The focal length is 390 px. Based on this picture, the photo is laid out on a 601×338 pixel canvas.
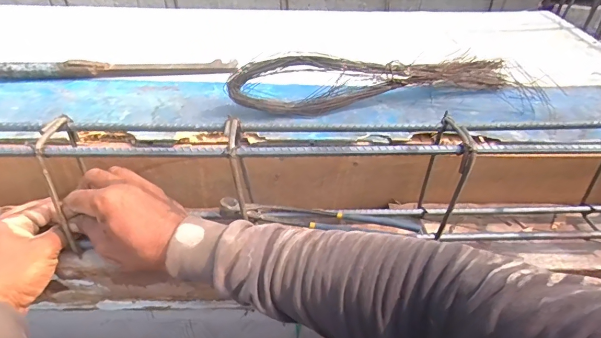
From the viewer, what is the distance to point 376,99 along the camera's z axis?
580mm

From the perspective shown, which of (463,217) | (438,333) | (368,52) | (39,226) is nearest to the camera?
(438,333)

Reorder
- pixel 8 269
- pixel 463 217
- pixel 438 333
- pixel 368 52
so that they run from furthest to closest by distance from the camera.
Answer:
pixel 368 52 → pixel 463 217 → pixel 8 269 → pixel 438 333

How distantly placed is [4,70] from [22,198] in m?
0.19

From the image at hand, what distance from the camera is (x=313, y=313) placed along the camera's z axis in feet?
1.23

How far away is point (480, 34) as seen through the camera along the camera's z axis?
881 mm

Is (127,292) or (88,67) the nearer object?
(127,292)

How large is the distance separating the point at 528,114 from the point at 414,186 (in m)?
0.20

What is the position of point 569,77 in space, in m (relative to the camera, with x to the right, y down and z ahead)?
(0.466, -0.158, 0.682)

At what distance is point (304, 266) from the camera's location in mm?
369

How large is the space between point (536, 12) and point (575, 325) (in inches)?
33.92

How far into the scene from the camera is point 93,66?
591 mm

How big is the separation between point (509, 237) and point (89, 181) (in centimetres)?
49.4

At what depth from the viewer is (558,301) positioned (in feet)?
0.87

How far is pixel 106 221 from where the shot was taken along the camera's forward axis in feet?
1.29

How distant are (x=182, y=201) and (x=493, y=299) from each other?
1.329ft

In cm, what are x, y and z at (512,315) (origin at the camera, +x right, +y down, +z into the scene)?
(15.0, 10.3, 27.8)

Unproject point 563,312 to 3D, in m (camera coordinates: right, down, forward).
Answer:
(0.174, 0.095, 0.261)

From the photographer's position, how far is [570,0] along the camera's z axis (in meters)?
0.92

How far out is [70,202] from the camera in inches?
16.04

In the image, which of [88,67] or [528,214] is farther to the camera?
[88,67]
